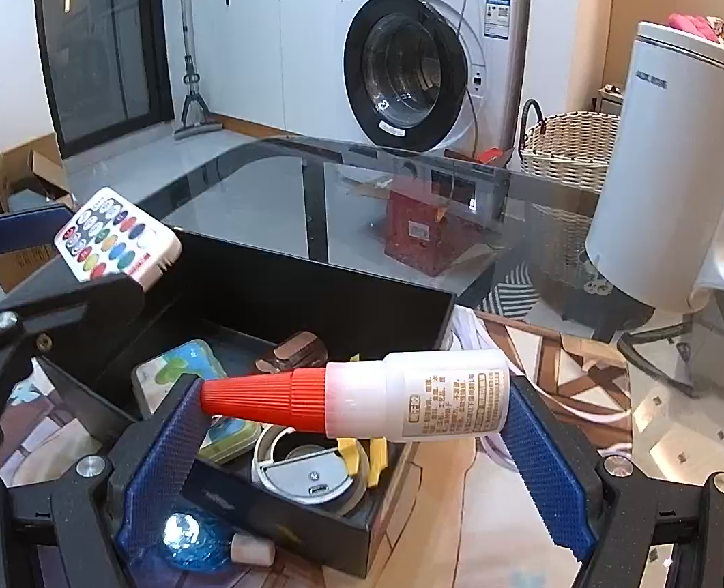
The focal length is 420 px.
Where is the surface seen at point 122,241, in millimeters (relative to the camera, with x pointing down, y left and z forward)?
(-20, 95, 146)

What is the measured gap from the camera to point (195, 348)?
0.24 m

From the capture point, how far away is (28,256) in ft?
2.94

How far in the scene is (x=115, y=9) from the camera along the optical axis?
147.6 centimetres

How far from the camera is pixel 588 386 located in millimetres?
236

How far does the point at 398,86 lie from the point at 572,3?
2.064ft

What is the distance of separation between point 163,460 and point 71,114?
228.2 cm

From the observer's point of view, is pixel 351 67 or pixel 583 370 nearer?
pixel 583 370

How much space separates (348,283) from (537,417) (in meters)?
0.14

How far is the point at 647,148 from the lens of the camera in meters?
0.26

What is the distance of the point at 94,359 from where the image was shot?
0.20 m

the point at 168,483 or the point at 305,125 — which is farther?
the point at 305,125

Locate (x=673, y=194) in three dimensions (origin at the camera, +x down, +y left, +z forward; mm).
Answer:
(-74, -243, 253)

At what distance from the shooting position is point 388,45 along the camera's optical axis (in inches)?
44.22

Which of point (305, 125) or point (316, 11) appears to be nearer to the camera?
point (316, 11)

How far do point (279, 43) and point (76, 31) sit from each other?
1095 millimetres

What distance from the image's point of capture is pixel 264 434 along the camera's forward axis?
191mm

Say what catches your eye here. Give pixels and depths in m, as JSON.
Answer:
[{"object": "white kettle", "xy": [697, 170], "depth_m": 0.228}, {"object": "white glue bottle", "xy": [376, 402], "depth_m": 0.105}, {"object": "round metal lid", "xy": [308, 477], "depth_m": 0.176}, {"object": "black box", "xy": [335, 299], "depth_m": 0.220}]
